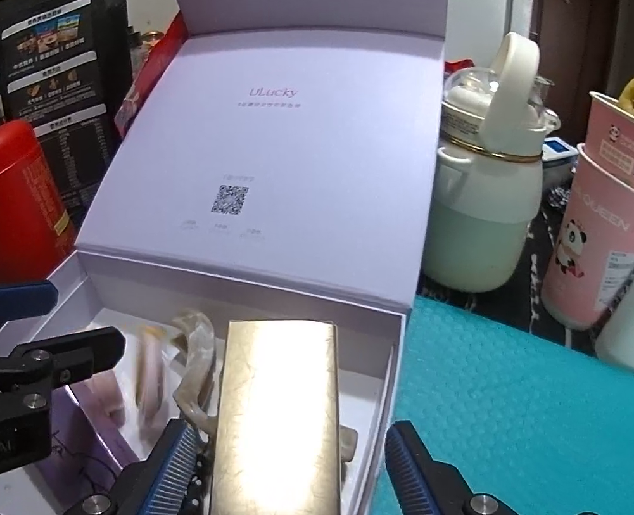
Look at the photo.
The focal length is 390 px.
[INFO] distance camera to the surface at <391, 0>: 25.1 centimeters
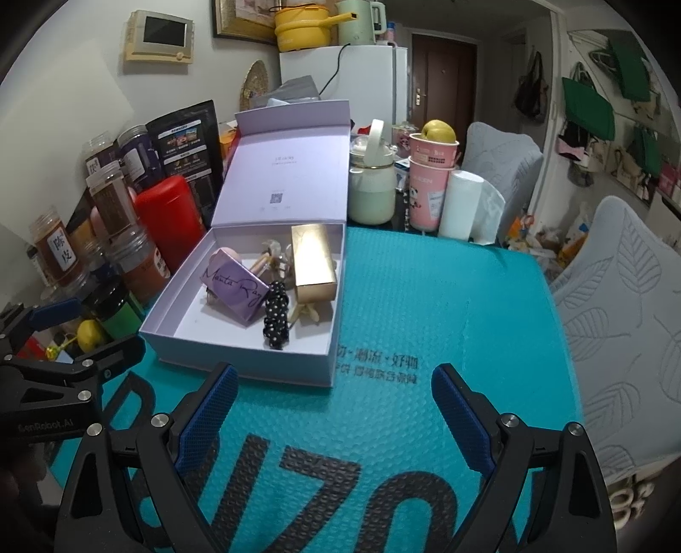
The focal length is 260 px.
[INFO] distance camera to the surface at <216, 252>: 31.7 centimeters
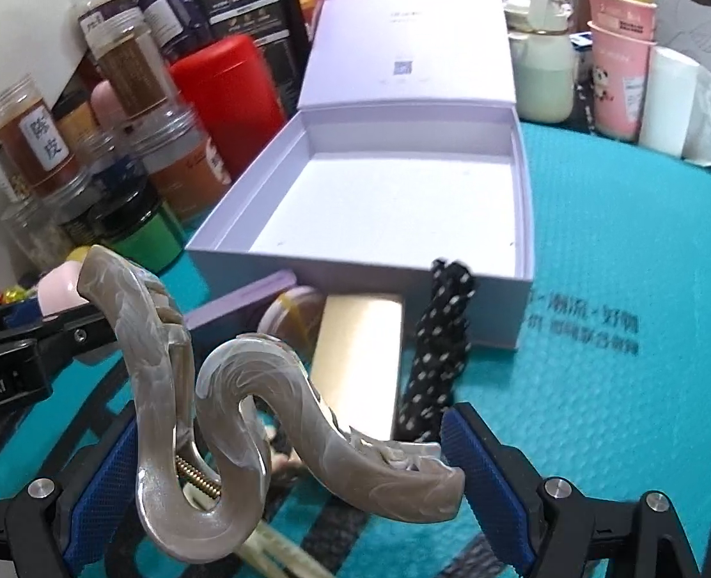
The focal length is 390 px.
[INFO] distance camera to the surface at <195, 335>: 21.7 centimeters
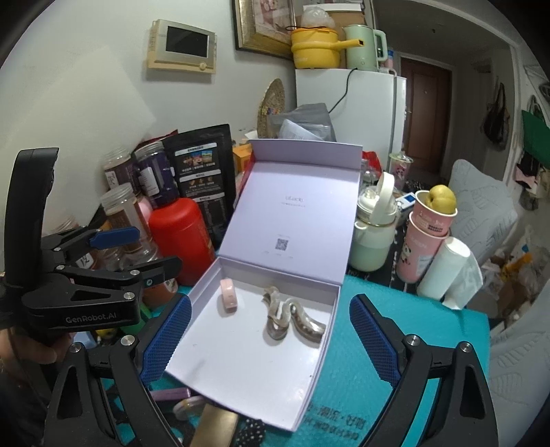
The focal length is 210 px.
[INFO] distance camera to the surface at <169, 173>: 35.6 centimeters
